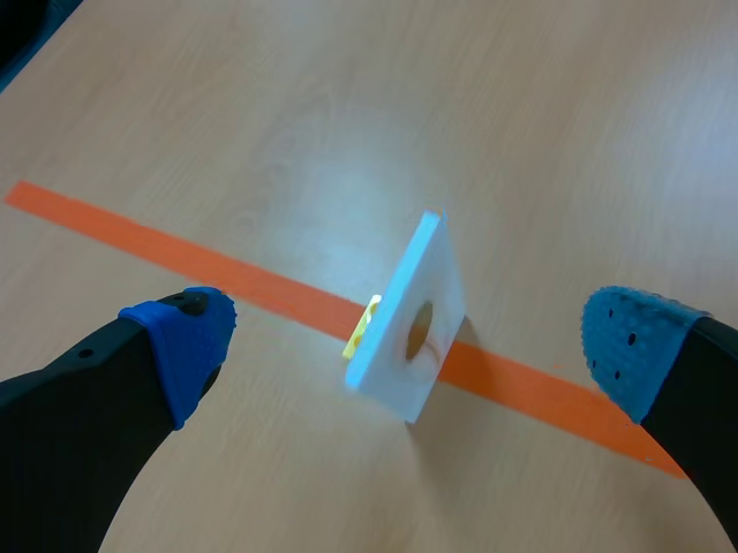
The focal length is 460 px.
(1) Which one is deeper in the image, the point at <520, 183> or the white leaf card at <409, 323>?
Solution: the point at <520, 183>
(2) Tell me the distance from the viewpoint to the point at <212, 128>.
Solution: around 11.4 inches
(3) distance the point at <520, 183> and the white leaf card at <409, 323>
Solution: around 4.9 inches
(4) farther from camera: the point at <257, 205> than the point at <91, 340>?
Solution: yes
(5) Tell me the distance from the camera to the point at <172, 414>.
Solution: around 3.7 inches
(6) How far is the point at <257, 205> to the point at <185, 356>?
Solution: around 6.7 inches
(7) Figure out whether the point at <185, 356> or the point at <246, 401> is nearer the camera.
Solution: the point at <185, 356>
